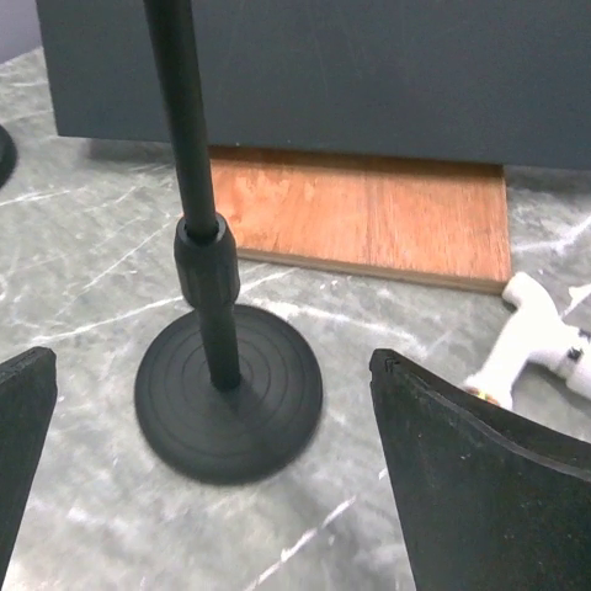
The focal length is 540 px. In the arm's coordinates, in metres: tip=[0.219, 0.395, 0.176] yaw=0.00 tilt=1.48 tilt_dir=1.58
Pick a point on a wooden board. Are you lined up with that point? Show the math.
Wooden board: at (393, 218)
Spot straight below the gripper: (248, 504)
Gap right in the picture: about 0.103 m
Gap up in the picture: about 0.181 m
Picture right, in the arm's axes = (cos(yaw), sin(yaw)) = (cos(0.00), sin(0.00)) = (1.000, 0.000)
Picture up, in the arm's axes = (-sin(yaw), cos(yaw)) = (0.000, 1.000)
Move = gap right * picture right + gap up * picture up = 0.103 * (1.000, 0.000) + 0.181 * (0.000, 1.000) = (0.103, 0.181) m
Goal = tip + move = (0.219, 0.395) + (0.103, 0.181) = (0.322, 0.576) m
Length of the move = sqrt(0.103^2 + 0.181^2) = 0.208 m
Lined up (within 0.02 m)? 0.208 >= 0.02, so no
